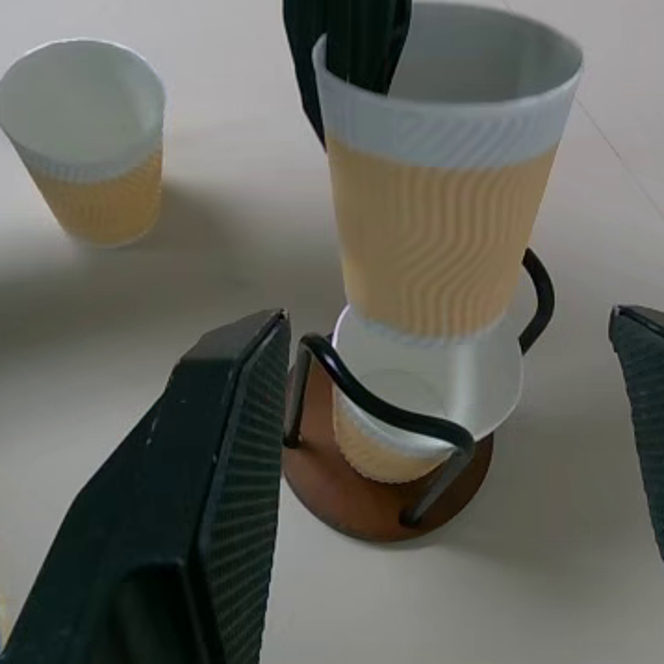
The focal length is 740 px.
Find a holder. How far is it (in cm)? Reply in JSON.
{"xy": [423, 505], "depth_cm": 29.8}
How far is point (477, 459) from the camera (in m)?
0.340
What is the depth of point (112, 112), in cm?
37.3
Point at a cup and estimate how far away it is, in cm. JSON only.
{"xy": [80, 102], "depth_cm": 36.5}
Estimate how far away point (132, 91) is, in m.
0.358
